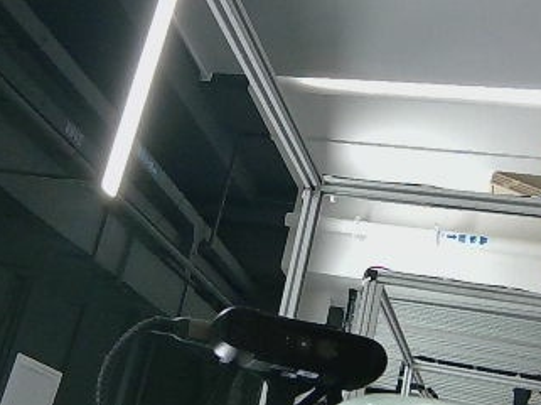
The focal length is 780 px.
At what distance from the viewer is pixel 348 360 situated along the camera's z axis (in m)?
0.40

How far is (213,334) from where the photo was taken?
39.5cm

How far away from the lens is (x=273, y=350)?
388 mm

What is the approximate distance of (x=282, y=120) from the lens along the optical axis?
50.43 inches

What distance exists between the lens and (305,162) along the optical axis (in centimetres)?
143.7
